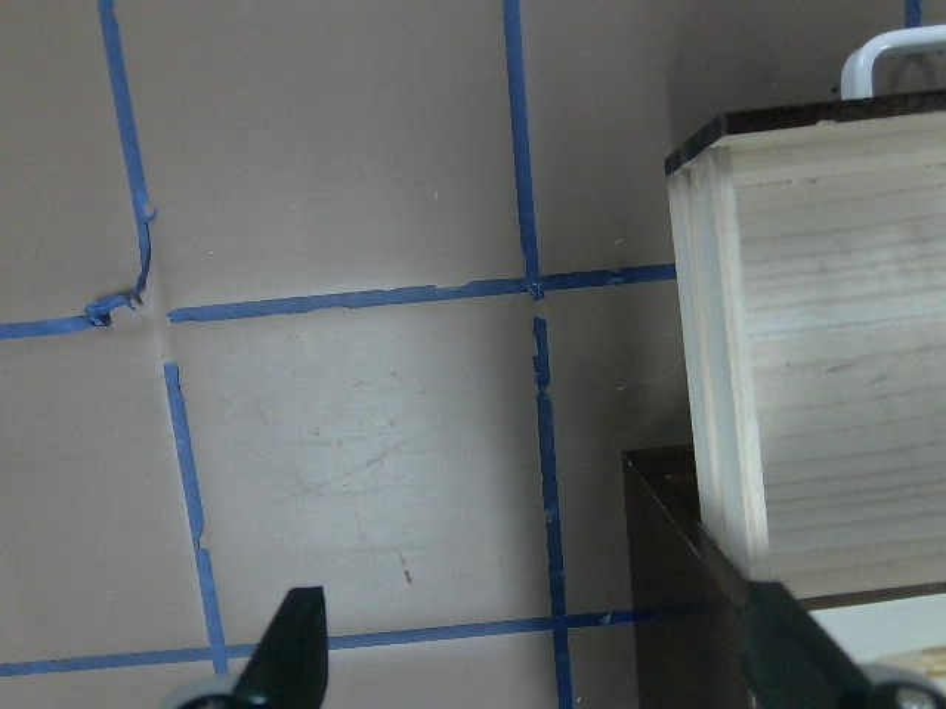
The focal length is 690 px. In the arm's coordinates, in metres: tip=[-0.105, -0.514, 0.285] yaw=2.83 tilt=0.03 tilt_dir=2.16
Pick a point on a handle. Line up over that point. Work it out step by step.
Handle: pixel (914, 40)
Where the gripper would land: (489, 386)
Gap right in the image ≈ 0.181 m
Gap up in the image ≈ 0.172 m
Image right, in the arm's axes = (cos(yaw), sin(yaw)) = (cos(2.83), sin(2.83)) = (-0.952, 0.307)
Image up, in the arm's axes = (-sin(yaw), cos(yaw)) = (-0.307, -0.952)
Move = gap right × image right + gap up × image up = 0.181 × (-0.952, 0.307) + 0.172 × (-0.307, -0.952) = (-0.225, -0.108) m
Goal = tip + move = (-0.105, -0.514) + (-0.225, -0.108) = (-0.330, -0.622) m
Length of the move = √((-0.225)² + (-0.108)²) = 0.250 m
Lined up to begin with (within 0.02 m)? 0.250 ≥ 0.02, so no
